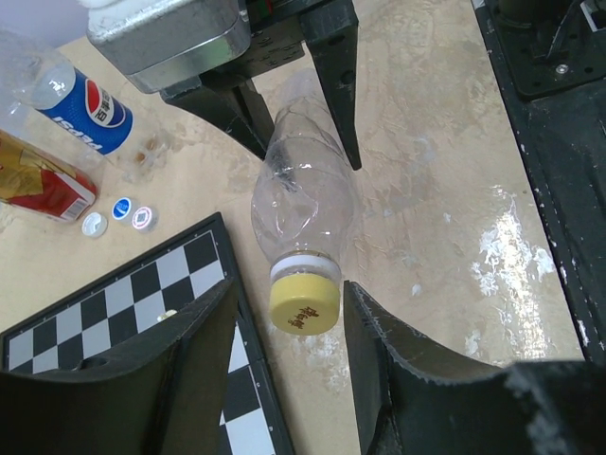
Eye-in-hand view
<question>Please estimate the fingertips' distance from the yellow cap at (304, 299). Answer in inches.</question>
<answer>0.3 inches</answer>
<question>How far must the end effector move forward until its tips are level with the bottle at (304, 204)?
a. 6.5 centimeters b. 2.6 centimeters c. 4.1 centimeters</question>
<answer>c. 4.1 centimeters</answer>
